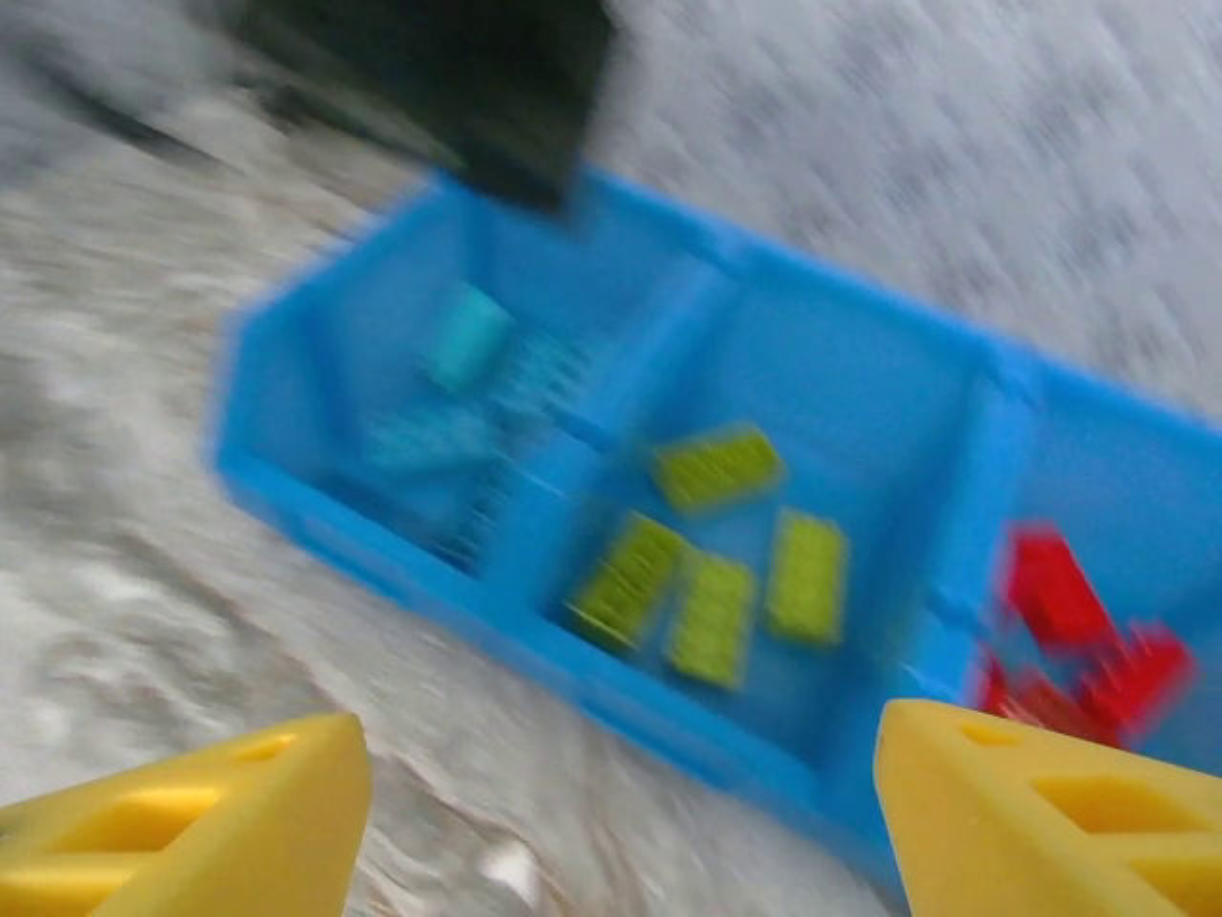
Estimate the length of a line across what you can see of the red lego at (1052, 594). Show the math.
Physical size: about 3.8 cm
Edge pixels: (1021, 613), (1083, 577)
Apparent size = sqrt((1083 - 1021)^2 + (613 - 577)^2) = 72 px
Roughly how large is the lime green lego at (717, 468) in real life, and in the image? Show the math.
Physical size: about 6.9 cm
Edge pixels: (660, 486), (775, 450)
Apparent size = sqrt((775 - 660)^2 + (486 - 450)^2) = 121 px
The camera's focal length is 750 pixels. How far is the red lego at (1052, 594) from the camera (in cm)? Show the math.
Distance from the camera = focal length * physical size / apparent size = 750 * 3.8 / 72 = 39.6 cm
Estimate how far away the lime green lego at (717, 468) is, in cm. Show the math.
Distance from the camera = focal length * physical size / apparent size = 750 * 6.9 / 121 = 42.8 cm
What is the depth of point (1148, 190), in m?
0.430
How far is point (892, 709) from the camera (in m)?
0.089
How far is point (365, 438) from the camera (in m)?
0.399
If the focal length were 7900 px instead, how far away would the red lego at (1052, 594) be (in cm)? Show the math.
Distance from the camera = focal length * physical size / apparent size = 7900 * 3.8 / 72 = 416.9 cm
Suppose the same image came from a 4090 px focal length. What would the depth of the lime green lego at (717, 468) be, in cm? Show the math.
Distance from the camera = focal length * physical size / apparent size = 4090 * 6.9 / 121 = 233.2 cm
